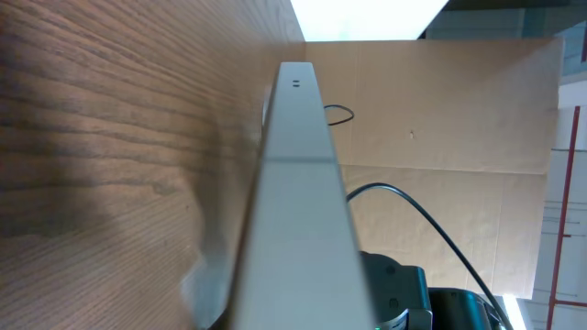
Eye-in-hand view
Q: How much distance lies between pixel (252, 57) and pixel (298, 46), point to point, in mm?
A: Approx. 509 mm.
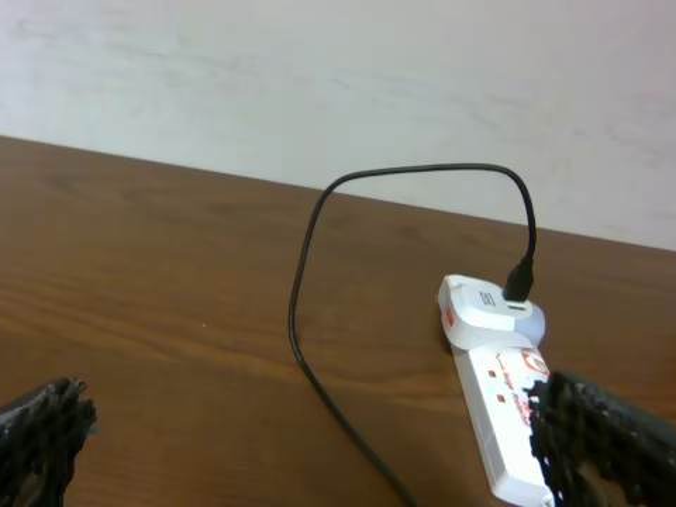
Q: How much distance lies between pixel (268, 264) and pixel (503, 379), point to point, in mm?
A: Approx. 226 mm.
